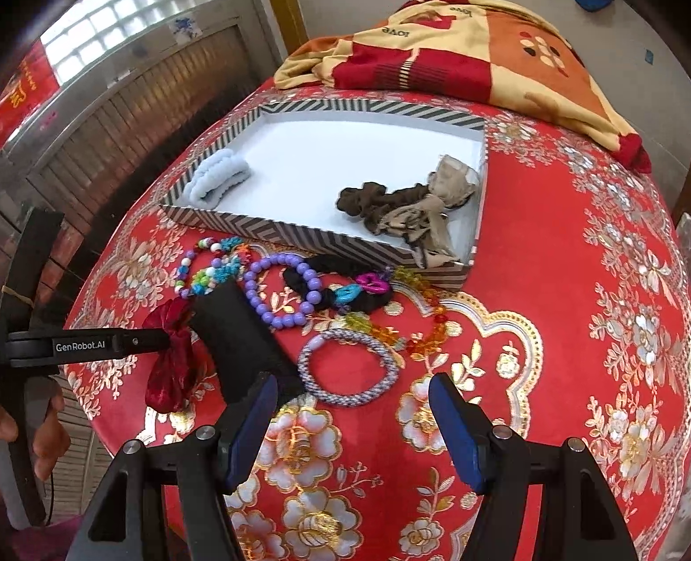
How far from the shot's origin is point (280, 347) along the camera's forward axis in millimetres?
178

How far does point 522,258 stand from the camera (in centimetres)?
19.5

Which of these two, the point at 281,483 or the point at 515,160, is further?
the point at 515,160

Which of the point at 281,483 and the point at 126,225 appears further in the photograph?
the point at 126,225

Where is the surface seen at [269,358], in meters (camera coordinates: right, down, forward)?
(-0.047, 0.048, 0.161)

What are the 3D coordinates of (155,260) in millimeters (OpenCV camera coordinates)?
(-228, -30, 272)

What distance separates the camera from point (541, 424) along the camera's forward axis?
0.131 m

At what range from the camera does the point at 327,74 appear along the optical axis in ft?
1.330

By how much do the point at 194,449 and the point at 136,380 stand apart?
216 millimetres

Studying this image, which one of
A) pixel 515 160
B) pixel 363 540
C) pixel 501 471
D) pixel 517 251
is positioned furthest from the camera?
pixel 515 160

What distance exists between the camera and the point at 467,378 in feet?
0.520

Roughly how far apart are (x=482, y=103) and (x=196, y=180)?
0.434 meters

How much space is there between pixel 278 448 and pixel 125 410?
17.6cm

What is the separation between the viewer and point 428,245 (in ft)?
0.536

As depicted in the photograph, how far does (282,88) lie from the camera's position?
46.8 cm

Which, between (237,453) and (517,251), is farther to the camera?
(517,251)

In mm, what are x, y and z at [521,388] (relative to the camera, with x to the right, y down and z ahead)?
(120, 70, 147)

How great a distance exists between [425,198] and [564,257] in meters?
0.142

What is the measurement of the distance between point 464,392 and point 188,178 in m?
0.371

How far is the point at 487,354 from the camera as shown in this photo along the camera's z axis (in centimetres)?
16.4

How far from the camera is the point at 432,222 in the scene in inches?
6.70

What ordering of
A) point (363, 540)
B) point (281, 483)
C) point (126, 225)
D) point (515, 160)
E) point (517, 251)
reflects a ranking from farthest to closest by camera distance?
point (126, 225), point (515, 160), point (517, 251), point (281, 483), point (363, 540)

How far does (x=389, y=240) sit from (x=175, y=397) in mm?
209
